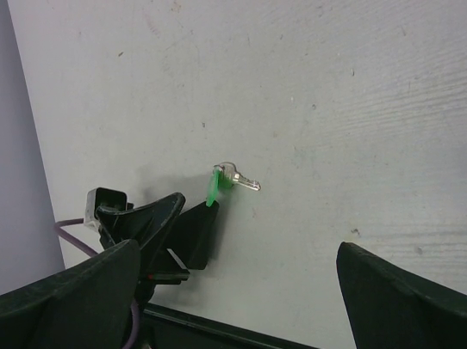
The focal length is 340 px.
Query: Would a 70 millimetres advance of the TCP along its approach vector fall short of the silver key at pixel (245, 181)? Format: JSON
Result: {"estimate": true}
